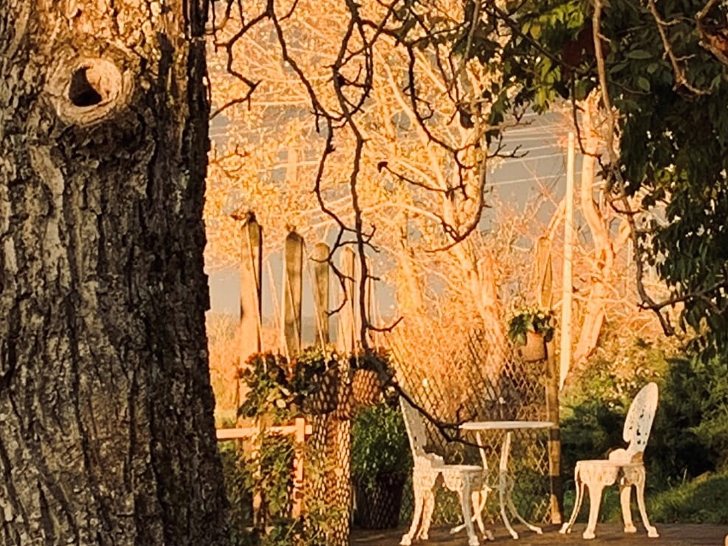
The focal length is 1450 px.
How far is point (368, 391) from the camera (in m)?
10.594
